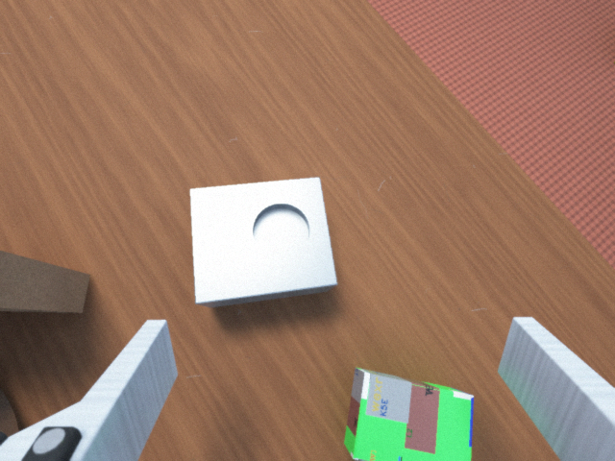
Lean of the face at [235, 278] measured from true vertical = 90 deg
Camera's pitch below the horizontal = 73 deg
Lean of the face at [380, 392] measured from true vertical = 90 deg
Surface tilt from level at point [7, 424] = 90 deg
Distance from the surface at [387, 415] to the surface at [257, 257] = 0.09 m
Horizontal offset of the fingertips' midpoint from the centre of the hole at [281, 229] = 0.05 m
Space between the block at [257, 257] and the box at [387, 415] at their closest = 0.04 m
